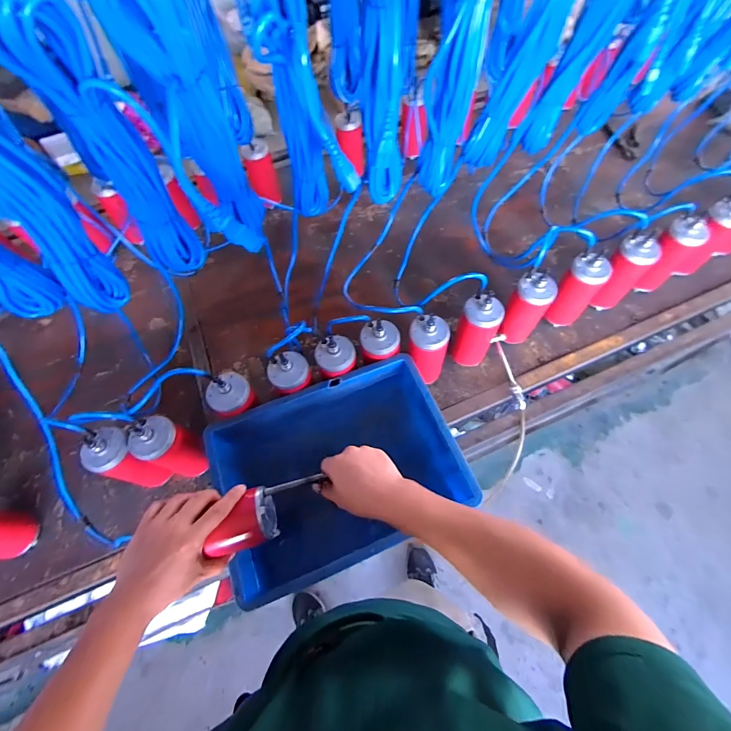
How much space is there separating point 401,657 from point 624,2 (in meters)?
0.85

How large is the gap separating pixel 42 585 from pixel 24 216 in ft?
2.13

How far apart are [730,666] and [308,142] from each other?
193.0cm

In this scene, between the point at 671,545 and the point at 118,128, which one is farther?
the point at 671,545

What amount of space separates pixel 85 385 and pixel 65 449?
0.510 feet

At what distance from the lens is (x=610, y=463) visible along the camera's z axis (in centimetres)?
144.3

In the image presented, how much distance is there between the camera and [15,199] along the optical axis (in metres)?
0.39

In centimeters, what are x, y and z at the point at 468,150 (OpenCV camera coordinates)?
(18.5, -38.6, 63.4)

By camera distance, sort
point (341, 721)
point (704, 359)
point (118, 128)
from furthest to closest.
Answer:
point (704, 359) > point (118, 128) > point (341, 721)

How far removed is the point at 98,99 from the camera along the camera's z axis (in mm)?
349

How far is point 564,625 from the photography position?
1.078ft

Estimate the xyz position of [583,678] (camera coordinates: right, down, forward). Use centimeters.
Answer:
(16.9, 24.3, 27.4)

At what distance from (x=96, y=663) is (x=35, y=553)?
1.477 feet

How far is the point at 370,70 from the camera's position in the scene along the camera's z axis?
0.45 m

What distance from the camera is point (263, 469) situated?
2.195 feet

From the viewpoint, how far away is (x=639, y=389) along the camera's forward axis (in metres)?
1.50

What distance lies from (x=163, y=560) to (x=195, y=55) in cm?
55.4

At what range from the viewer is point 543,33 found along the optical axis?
0.49 metres

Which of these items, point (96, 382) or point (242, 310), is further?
point (242, 310)

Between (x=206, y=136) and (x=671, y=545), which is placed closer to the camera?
(x=206, y=136)

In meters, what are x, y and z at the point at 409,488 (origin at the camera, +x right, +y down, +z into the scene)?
(0.055, 0.153, 0.439)

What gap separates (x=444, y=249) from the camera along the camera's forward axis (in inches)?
38.83

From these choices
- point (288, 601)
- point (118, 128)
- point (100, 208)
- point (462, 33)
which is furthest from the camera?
point (288, 601)
